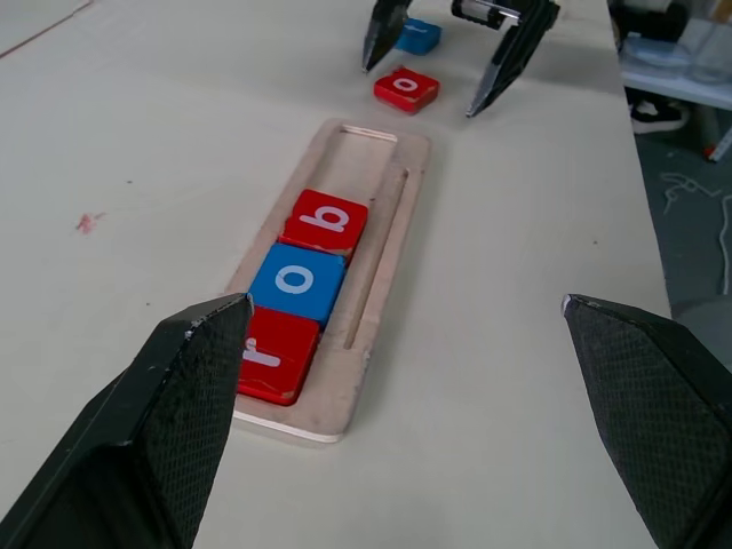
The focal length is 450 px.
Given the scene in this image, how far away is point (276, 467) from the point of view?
137mm

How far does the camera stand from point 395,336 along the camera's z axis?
16.9 centimetres

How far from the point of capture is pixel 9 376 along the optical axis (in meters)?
0.144

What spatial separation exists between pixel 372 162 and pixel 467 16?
0.128m

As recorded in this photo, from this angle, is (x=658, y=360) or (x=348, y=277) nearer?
(x=658, y=360)

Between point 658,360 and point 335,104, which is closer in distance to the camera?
point 658,360

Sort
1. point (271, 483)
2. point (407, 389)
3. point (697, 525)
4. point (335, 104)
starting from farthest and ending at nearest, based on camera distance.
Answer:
point (335, 104), point (407, 389), point (271, 483), point (697, 525)

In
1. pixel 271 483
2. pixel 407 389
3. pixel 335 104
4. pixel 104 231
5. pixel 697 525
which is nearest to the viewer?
pixel 697 525

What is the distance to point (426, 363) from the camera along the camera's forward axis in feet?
0.535

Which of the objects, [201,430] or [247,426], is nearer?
[201,430]

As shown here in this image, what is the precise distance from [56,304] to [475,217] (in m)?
0.176

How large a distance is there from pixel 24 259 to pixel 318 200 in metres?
0.118

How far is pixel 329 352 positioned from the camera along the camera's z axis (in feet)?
0.514

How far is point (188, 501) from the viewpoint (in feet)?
0.225

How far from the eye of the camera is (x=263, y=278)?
0.168 m

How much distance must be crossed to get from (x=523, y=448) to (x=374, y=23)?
24.7 cm

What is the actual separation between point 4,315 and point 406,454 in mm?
149

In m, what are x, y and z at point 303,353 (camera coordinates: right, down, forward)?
(-0.021, 0.026, 0.151)

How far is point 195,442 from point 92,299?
0.123m

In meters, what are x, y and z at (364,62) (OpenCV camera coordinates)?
(-0.001, -0.132, 0.276)

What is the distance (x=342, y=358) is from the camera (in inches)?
6.13

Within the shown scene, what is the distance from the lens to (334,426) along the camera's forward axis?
0.141m

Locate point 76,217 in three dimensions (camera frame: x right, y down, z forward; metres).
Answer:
(-0.124, -0.025, 0.190)
